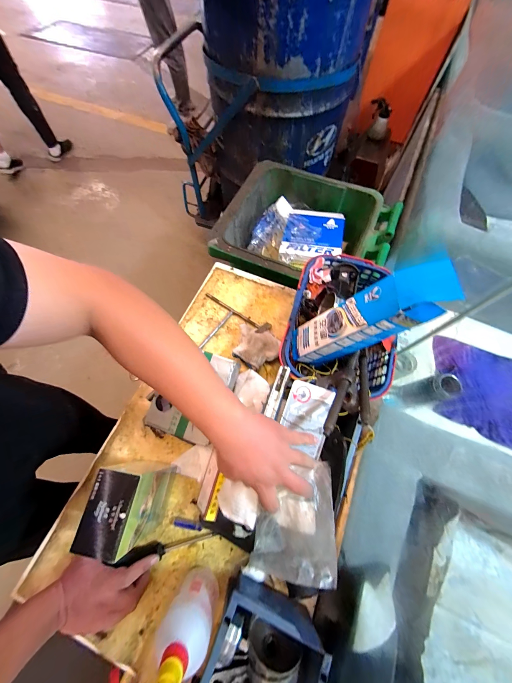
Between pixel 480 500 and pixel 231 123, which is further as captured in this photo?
pixel 231 123

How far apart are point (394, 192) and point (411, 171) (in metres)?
0.643

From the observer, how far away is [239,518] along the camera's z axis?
390 millimetres

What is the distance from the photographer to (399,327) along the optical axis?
1.222 ft

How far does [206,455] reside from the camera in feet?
1.685

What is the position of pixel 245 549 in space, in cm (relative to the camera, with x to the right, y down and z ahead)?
(-1.9, 37.9, 44.6)

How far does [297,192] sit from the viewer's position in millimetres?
983

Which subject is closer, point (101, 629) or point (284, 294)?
point (101, 629)

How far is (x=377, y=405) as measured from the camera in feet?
1.611

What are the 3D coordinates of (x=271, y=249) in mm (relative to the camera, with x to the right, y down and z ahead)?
(56, -338, 899)

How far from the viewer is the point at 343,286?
1.914 ft

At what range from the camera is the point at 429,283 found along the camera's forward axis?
32.7cm

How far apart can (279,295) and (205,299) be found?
0.210 metres

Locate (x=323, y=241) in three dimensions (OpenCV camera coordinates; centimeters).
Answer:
(24.1, -36.0, 87.7)

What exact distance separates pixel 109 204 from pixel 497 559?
2.995m

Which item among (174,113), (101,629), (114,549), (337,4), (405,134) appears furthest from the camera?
(405,134)

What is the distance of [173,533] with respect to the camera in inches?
18.54

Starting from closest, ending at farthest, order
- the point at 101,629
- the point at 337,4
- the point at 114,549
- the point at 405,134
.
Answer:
the point at 114,549
the point at 101,629
the point at 337,4
the point at 405,134

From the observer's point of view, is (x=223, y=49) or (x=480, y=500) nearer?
(x=480, y=500)

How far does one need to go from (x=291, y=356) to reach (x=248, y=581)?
413 mm

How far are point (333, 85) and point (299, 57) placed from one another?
0.573 feet

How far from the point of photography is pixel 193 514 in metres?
0.484

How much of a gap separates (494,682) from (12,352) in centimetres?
228.3
